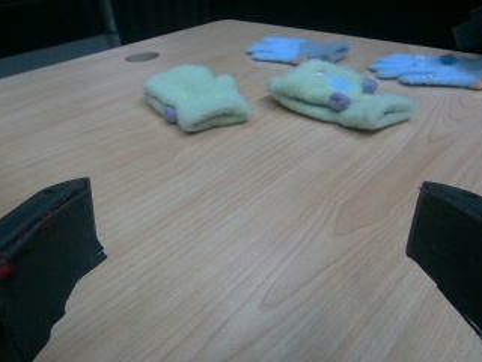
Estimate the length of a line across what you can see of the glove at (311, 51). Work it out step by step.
True size: about 13.0 cm
Opposite edges: (247, 48), (347, 54)
Size in the image = sqrt((347 - 247)^2 + (54 - 48)^2) = 100 px
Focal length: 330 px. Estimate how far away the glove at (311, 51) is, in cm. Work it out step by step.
Distance = focal length * true size / size in the image = 330 * 13.0 / 100 = 42.9 cm
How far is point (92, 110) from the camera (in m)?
0.329
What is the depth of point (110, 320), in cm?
14.2
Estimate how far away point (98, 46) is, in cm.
162.7
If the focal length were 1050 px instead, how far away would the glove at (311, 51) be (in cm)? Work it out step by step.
Distance = focal length * true size / size in the image = 1050 * 13.0 / 100 = 136.5 cm
